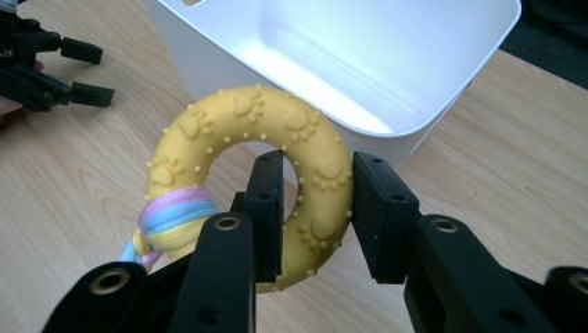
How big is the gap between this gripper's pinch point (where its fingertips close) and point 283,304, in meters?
0.18

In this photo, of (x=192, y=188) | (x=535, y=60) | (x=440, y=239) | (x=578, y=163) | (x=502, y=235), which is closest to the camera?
(x=440, y=239)

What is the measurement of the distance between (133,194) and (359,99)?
26.2cm

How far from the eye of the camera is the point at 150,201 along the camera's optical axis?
9.3 centimetres

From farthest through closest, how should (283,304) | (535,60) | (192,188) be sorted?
(535,60), (283,304), (192,188)

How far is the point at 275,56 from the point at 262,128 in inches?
12.46

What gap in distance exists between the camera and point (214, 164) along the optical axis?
0.32 metres

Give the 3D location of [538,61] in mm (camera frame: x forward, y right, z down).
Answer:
(1220, 1001, -426)

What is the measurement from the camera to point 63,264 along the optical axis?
268mm

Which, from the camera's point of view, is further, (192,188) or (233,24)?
(233,24)

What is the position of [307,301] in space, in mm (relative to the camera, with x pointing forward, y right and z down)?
(252, 12, 114)

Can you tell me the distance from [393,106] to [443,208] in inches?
4.82

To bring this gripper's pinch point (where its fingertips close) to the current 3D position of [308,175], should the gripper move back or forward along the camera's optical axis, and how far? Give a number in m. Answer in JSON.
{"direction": "back", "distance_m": 0.017}

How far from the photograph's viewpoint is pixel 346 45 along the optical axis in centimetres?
35.4

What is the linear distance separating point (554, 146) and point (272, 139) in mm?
364

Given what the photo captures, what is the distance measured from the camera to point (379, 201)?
77 mm

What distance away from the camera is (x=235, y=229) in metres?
0.07

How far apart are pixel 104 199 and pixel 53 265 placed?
6.9 cm

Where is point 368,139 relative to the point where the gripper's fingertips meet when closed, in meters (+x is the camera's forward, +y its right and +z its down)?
(0.048, 0.031, -0.021)

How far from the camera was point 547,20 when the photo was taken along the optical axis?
1.30 metres

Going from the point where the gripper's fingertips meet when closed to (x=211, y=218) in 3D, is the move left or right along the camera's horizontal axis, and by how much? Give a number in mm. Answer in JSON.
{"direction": "left", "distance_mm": 29}

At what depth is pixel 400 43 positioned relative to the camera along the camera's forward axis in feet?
1.00

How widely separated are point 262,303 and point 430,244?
0.714 feet

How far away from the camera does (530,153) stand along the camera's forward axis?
31.7 cm

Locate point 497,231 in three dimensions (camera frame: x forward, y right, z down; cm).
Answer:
(27.9, 19.0, 6.0)

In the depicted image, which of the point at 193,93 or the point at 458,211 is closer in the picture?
the point at 458,211

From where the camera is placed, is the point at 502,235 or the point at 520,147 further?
the point at 520,147
